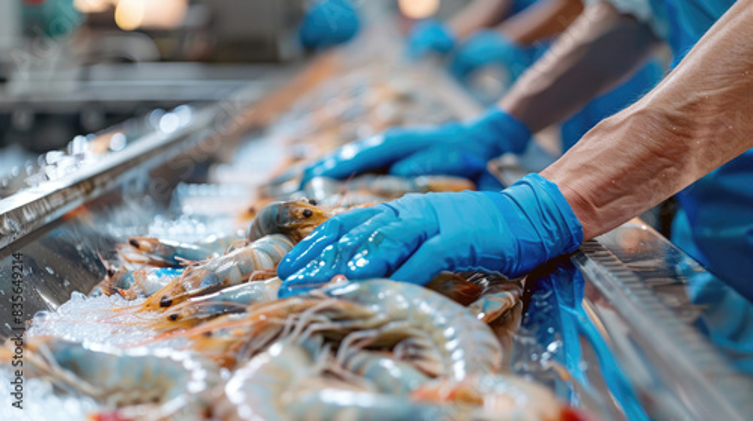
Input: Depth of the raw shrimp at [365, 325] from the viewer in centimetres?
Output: 53.1 cm
